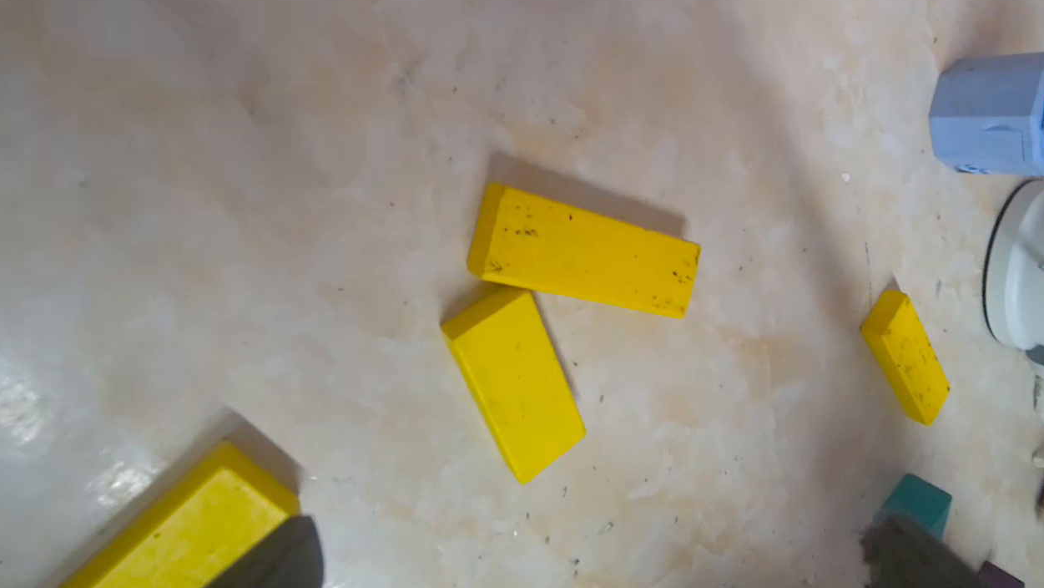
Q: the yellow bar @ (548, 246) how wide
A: I'd say 28 millimetres.
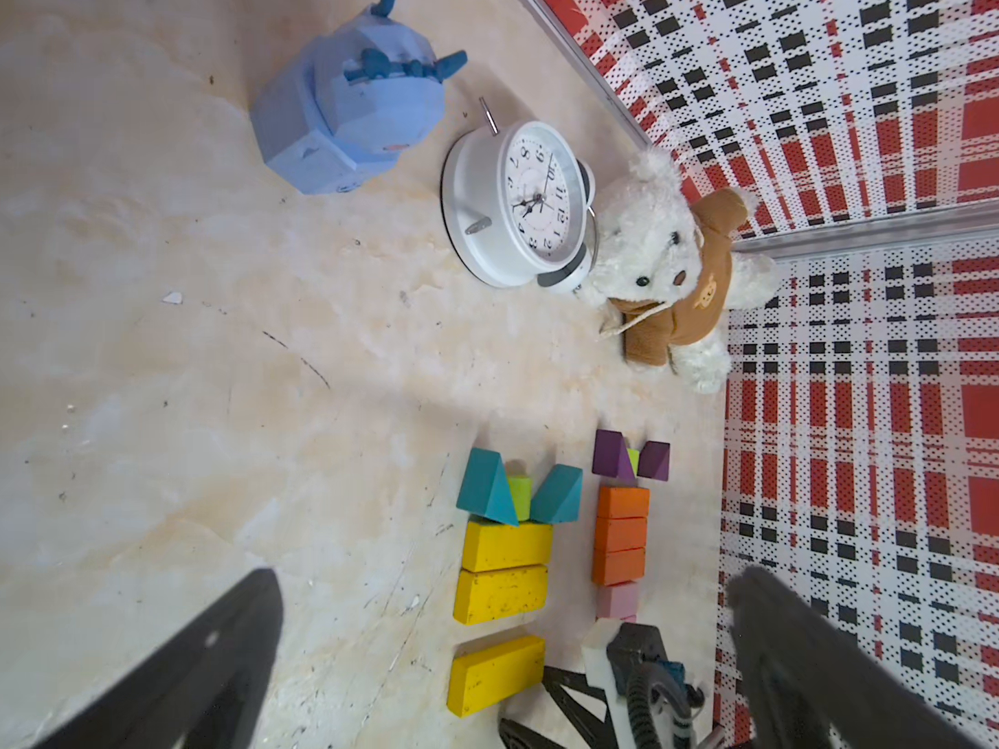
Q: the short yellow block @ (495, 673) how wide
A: I'd say 41 millimetres.
